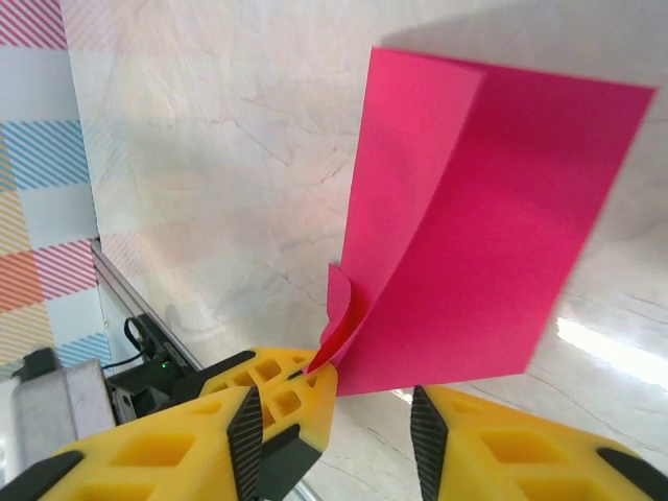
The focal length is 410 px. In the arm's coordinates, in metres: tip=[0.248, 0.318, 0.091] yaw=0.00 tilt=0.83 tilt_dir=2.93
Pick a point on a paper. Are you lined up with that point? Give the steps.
Paper: at (487, 164)
Going straight down, the gripper lands at: (497, 304)
Offset right in the picture ≈ -0.006 m
Offset up in the picture ≈ 0.048 m
Picture right, in the arm's axes = (cos(yaw), sin(yaw)) = (cos(0.00), sin(0.00)) = (1.000, 0.000)
Picture up, in the arm's axes = (-sin(yaw), cos(yaw)) = (0.000, 1.000)
Move = offset right × picture right + offset up × picture up = -0.006 × (1.000, 0.000) + 0.048 × (0.000, 1.000) = (-0.006, 0.048) m
Goal = tip + move = (0.248, 0.318) + (-0.006, 0.048) = (0.242, 0.366) m
Distance to move = √((-0.006)² + 0.048²) = 0.048 m
Lined up (within 0.02 m)? 0.048 ≥ 0.02, so no
